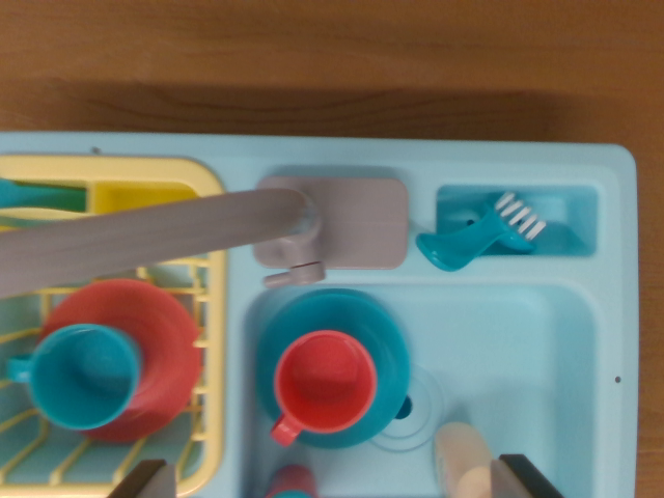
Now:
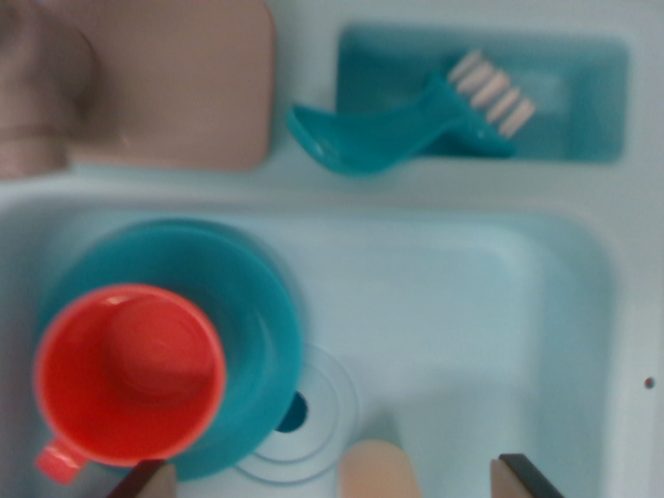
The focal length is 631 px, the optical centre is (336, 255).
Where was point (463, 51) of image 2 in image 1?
[502, 192]
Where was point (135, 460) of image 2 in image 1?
[329, 429]
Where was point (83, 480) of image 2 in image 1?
[280, 450]
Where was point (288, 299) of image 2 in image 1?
[401, 335]
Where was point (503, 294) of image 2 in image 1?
[532, 328]
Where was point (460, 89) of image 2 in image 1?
[503, 215]
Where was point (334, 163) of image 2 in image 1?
[441, 264]
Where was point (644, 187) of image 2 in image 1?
[609, 267]
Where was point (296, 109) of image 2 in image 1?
[420, 236]
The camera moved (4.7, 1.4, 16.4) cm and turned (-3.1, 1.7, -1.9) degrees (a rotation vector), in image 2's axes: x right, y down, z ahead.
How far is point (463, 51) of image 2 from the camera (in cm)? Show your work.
Match in image 1: (502, 192)
Lens distortion: small
Corrected for the turn = (502, 192) rotated by (3.1, -1.7, 1.9) degrees = (486, 163)
Shift in y = 163 - 51 = 112 px
Pixels from centre = 163 - 255 = -92 px
Depth = (focal length * move down - pixels from centre * move ahead) / shift = (631 * 1.4 - (-92) * 16.4) / 112 = (883.4 - (-1508.8)) / 112 = 2392.2 / 112 = 21.4 cm
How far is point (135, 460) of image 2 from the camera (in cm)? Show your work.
Match in image 1: (329, 429)
Lens distortion: small
Corrected for the turn = (329, 429) rotated by (3.1, -1.7, 1.9) degrees = (305, 392)
Shift in x = 305 - 135 = 170 px
Pixels from centre = 305 - 336 = -31 px
Depth = (focal length * move right - pixels from centre * move ahead) / shift = (631 * 4.7 - (-31) * 16.4) / 170 = (2965.7 - (-508.4)) / 170 = 3474.1 / 170 = 20.4 cm
